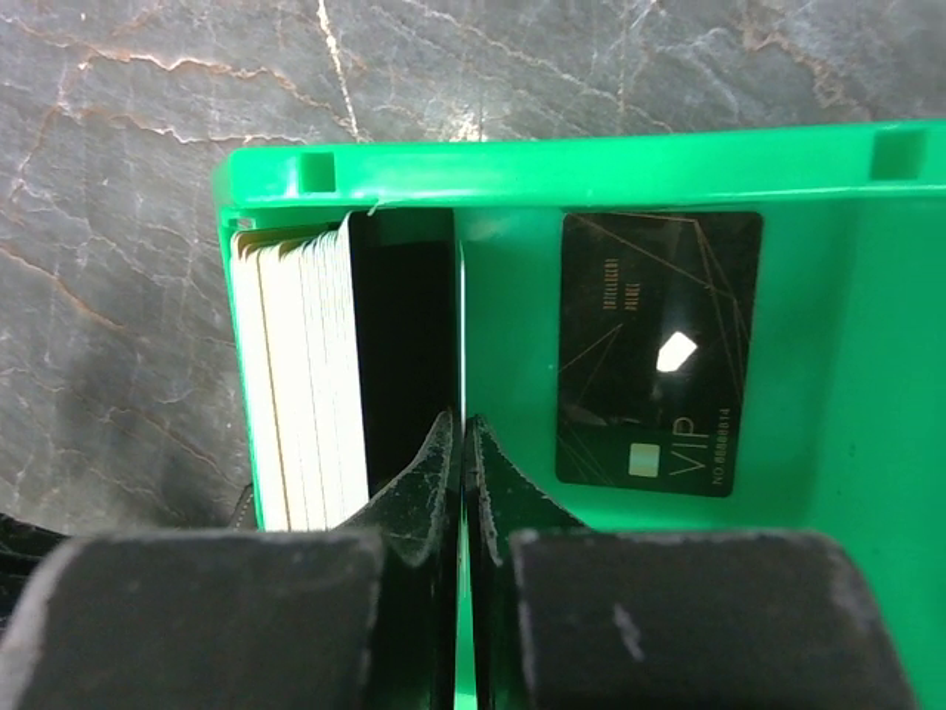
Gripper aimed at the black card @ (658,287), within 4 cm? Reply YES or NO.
NO

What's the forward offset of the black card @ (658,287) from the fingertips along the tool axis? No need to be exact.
Roughly 4 cm

